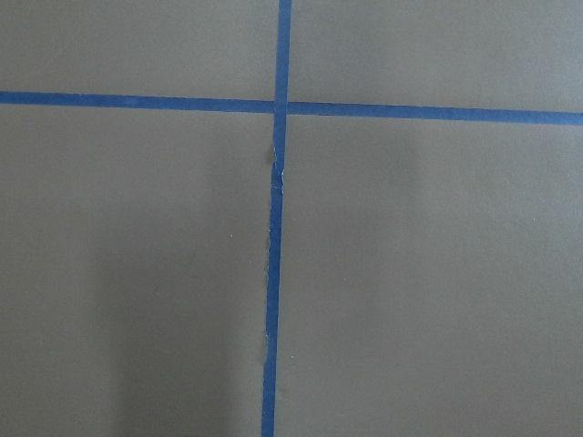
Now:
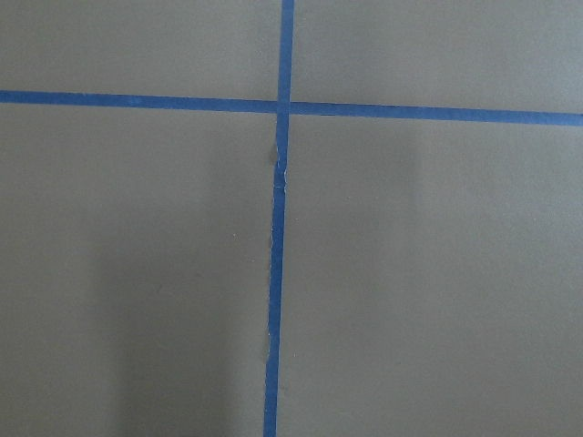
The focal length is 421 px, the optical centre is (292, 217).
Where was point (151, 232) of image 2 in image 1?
[148, 233]
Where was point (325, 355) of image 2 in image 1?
[323, 357]
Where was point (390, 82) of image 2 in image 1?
[388, 81]
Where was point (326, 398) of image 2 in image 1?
[324, 400]
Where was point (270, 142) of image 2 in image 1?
[267, 142]
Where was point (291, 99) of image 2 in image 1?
[288, 99]
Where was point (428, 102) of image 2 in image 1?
[427, 101]
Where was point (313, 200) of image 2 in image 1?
[311, 201]
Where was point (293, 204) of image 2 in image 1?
[291, 205]
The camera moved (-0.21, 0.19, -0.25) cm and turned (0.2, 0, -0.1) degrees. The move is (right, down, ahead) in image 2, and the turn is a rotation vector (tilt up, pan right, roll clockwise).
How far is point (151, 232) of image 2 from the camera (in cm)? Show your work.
In image 1: (148, 233)
Lens distortion: small
Without the rotation = (148, 233) rotated by (-0.2, 0, 0.1) degrees = (148, 234)
Parallax in x = 148 - 151 = -3 px, too small to triangulate
Estimated depth ≈ 34.0 cm
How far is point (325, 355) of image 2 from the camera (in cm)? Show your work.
In image 1: (323, 357)
Lens distortion: small
Without the rotation = (323, 357) rotated by (-0.2, 0, 0.1) degrees = (323, 359)
Parallax in y = 359 - 355 = 4 px, too small to triangulate
Estimated depth ≈ 33.9 cm
